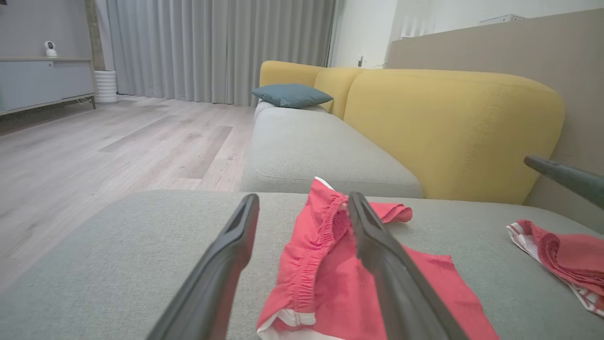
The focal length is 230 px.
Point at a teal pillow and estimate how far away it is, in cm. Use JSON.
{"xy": [292, 95], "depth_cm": 165.5}
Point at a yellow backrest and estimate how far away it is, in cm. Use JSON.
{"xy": [448, 127], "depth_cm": 68.7}
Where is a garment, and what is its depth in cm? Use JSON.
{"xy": [330, 278], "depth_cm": 25.2}
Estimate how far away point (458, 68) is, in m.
1.054
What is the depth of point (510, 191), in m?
0.676
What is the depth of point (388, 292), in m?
0.067
